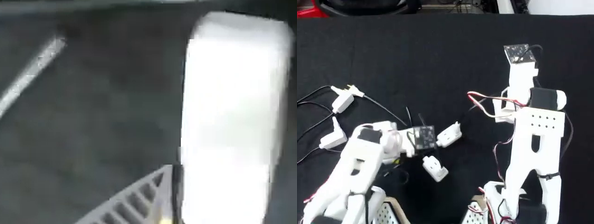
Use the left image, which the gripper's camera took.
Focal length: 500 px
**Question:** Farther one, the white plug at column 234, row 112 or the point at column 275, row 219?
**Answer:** The point at column 275, row 219.

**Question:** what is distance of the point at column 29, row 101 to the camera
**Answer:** About 0.170 meters.

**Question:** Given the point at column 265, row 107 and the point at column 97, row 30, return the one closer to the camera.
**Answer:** The point at column 265, row 107.

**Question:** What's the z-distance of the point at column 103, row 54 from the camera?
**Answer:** About 0.154 meters.

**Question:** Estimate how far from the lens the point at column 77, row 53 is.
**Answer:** About 0.157 meters.

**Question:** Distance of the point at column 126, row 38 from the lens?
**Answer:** About 0.149 meters.

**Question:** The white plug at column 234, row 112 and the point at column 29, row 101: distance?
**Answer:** About 0.078 meters.

